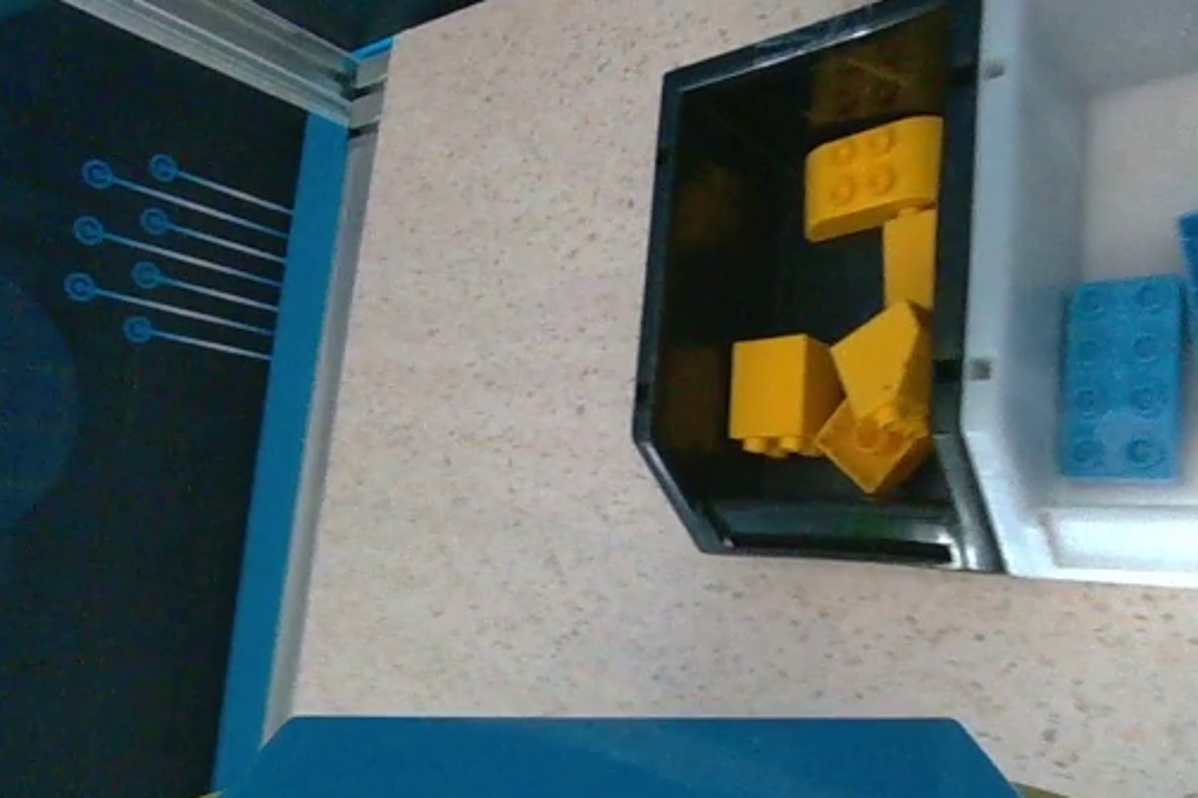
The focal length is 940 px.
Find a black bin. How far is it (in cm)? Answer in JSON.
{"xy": [737, 272], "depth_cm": 37.1}
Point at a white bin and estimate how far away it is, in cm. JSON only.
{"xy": [1156, 36], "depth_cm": 28.4}
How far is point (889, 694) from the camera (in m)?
0.350
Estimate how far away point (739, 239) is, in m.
0.371
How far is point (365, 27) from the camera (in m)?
0.637
